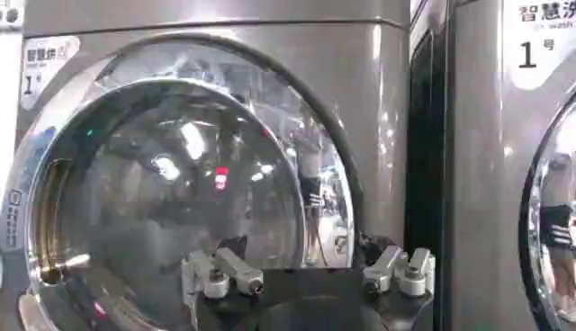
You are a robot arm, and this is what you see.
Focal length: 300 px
By my estimate, pixel (177, 78) is 48 centimeters from the camera.
Measured from the camera, pixel (559, 176) is 44 centimeters away.
Looking through the camera, pixel (130, 120) is about 52 centimeters away.
Taking depth into account, pixel (157, 71) and pixel (130, 120) are 10 centimeters apart.
The distance between the lens and pixel (370, 111) is 48 centimeters.
